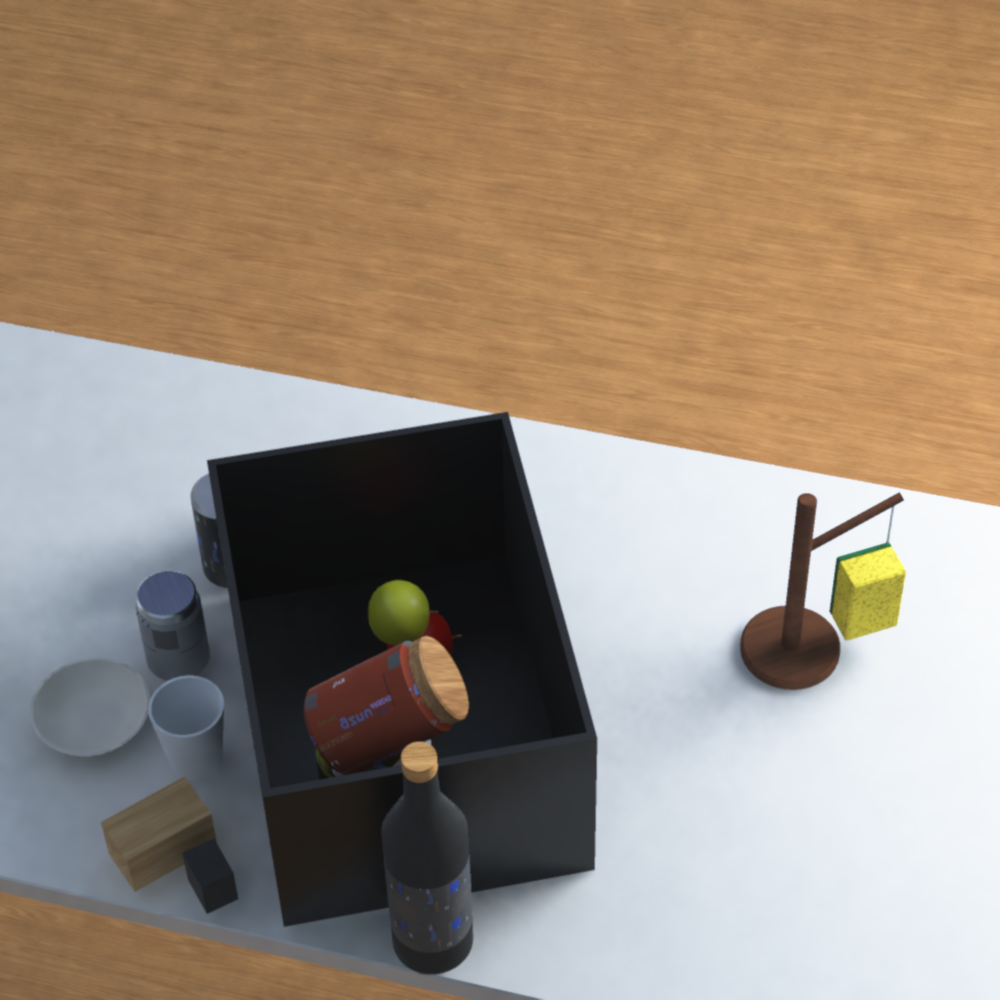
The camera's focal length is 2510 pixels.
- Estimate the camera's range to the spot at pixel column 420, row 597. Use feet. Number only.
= 8.0
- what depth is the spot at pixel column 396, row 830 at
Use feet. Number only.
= 7.1
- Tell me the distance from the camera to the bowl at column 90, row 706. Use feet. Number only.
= 8.3
